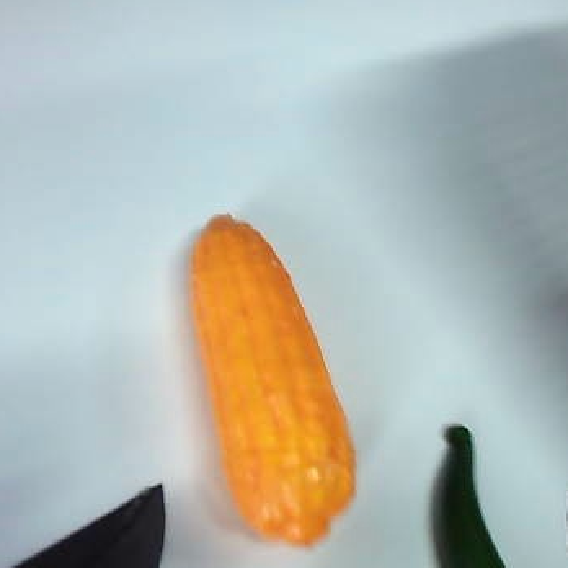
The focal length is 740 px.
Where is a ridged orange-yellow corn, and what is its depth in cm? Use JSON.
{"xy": [286, 449], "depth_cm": 25.7}
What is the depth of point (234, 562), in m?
0.289
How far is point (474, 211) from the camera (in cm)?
40.3
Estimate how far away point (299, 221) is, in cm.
36.6
